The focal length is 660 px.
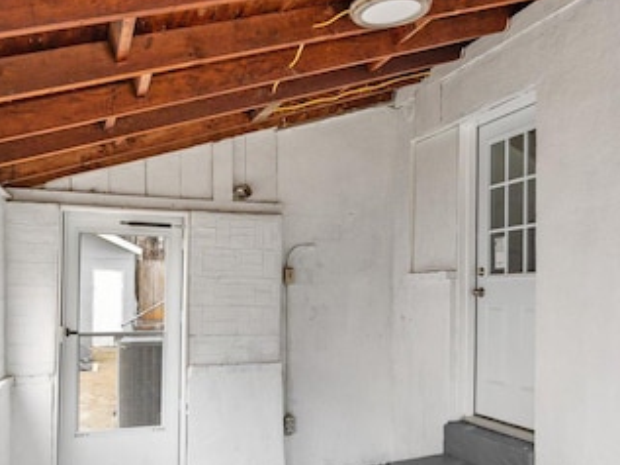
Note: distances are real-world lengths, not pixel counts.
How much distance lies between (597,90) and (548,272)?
952 millimetres

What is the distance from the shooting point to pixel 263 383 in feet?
15.6

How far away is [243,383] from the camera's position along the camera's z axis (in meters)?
4.70

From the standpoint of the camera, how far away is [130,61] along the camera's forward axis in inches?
101

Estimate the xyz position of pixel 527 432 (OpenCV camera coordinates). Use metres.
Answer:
(1.32, 1.21, 3.77)

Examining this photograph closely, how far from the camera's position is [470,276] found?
437 cm

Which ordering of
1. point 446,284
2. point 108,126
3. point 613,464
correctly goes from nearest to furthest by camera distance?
point 613,464 → point 108,126 → point 446,284

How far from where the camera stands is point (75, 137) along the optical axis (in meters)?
3.57

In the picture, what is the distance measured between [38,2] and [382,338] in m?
3.77

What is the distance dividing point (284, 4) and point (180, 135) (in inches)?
69.5

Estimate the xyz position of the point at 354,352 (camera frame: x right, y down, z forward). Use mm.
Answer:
(366, 964, 5147)

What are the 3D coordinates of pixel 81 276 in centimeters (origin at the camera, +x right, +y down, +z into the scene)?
(-156, 32, 468)

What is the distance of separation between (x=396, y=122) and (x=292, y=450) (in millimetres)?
2710

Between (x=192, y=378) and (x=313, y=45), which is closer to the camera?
(x=313, y=45)

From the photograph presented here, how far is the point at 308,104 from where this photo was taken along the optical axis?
15.0ft

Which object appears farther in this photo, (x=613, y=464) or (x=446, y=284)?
(x=446, y=284)

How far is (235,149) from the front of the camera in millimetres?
4981

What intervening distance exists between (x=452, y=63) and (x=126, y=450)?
11.4 ft

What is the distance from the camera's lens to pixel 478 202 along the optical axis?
441 cm

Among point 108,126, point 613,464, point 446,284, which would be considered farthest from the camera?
point 446,284

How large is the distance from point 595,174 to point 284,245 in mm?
2505

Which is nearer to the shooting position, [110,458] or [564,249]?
[564,249]

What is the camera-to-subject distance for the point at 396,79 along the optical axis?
4598 mm
